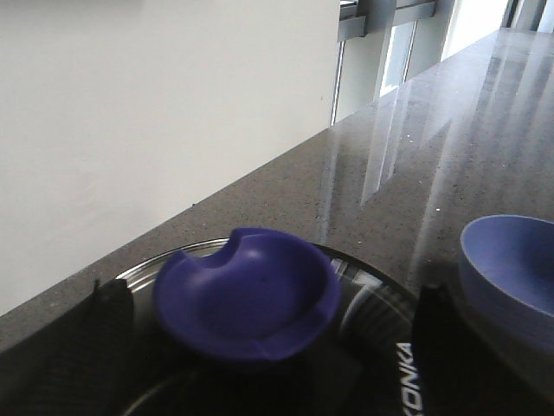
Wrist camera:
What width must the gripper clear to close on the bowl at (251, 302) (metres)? 0.084 m.
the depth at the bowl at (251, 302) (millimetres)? 200 mm.
